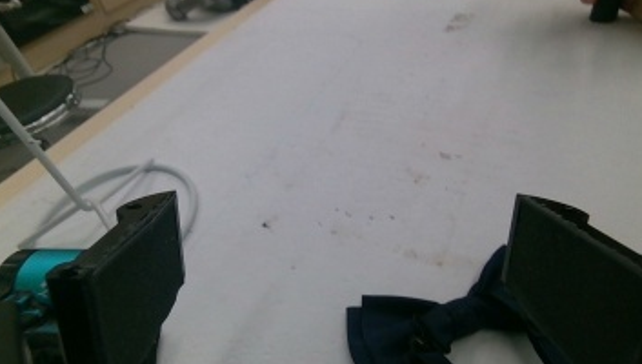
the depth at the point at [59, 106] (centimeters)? Its depth is about 99.6 cm.
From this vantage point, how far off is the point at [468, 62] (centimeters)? About 40.6 cm.
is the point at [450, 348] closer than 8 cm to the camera no
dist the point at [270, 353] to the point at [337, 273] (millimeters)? I get 61 mm.
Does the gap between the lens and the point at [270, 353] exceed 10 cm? yes
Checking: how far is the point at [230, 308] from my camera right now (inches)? Close to 9.2 in.
